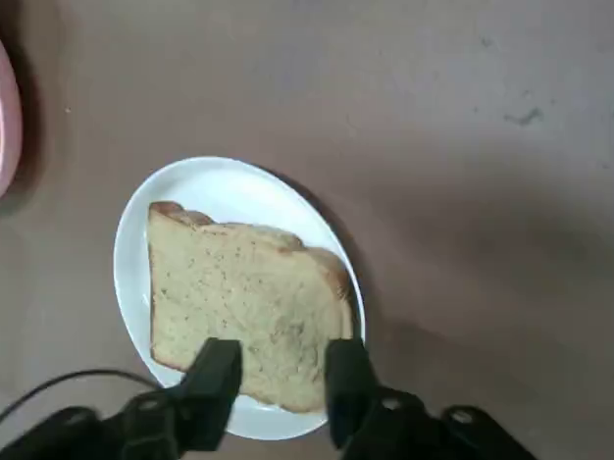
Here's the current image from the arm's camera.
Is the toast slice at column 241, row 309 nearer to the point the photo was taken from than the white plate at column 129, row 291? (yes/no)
Yes.
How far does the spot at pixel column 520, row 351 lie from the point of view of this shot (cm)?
18.5
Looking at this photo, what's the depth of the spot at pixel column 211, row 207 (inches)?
9.4
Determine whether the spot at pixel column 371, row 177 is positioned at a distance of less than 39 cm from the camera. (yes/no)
Yes.
